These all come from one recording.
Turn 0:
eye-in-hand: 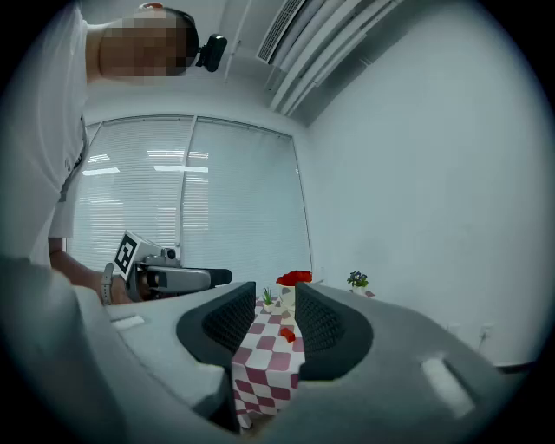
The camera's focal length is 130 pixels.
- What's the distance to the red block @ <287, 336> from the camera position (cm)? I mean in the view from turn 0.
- About 40.6 cm
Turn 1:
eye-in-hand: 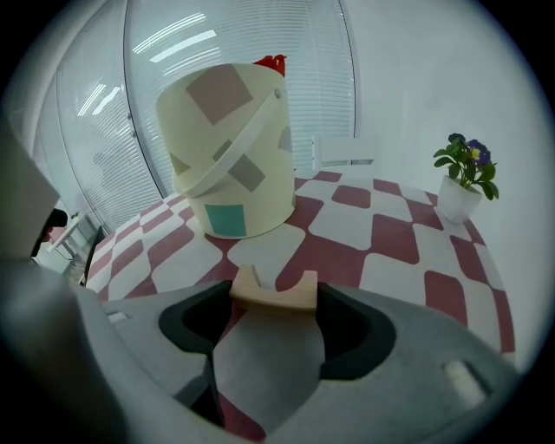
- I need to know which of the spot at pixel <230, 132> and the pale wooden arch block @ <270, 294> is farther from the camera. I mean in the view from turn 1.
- The spot at pixel <230, 132>
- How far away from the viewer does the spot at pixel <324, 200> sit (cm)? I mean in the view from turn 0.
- About 136.5 cm
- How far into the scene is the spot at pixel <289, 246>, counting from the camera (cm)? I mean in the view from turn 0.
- About 113.5 cm
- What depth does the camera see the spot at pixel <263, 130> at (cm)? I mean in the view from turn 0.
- About 126.3 cm
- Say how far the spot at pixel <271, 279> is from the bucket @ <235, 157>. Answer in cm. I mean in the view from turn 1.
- About 12.1 cm
